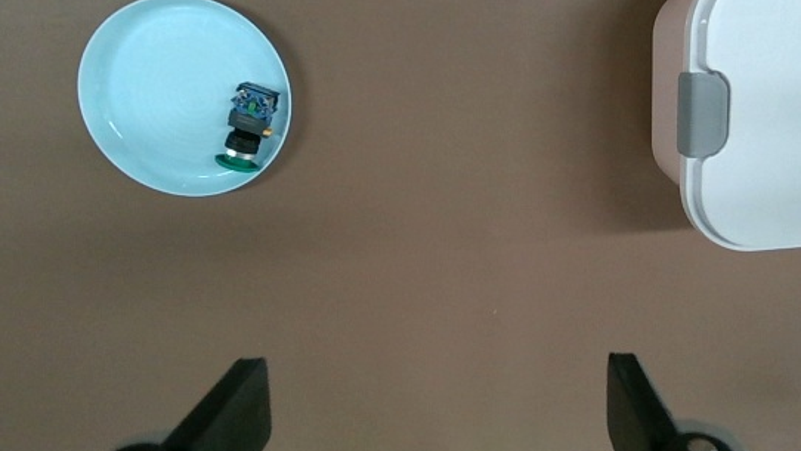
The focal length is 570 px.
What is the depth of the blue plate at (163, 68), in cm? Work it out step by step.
Actual size ~ 18.3 cm
Opposite edges: (79, 95), (290, 95)
Apparent size = 290 - 79 = 211 px
Distance from the camera = focal length * actual size / apparent size = 570 * 18.3 / 211 = 49.4 cm
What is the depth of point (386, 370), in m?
0.62
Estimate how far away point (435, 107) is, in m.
0.56
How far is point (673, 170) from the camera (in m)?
0.50
